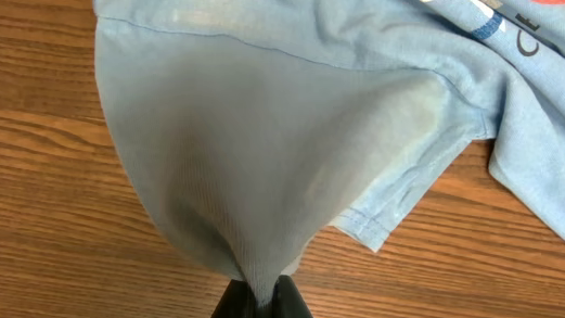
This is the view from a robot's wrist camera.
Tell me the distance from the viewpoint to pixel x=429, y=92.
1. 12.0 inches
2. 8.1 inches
2
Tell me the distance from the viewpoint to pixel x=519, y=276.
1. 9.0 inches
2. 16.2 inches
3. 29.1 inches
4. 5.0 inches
1
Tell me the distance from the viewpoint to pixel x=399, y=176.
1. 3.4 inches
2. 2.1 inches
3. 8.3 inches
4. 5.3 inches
3
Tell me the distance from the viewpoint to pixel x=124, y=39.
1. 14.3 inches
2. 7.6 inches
2
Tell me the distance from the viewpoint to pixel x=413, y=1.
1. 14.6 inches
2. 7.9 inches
2
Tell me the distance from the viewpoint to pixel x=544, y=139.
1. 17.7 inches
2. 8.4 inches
2
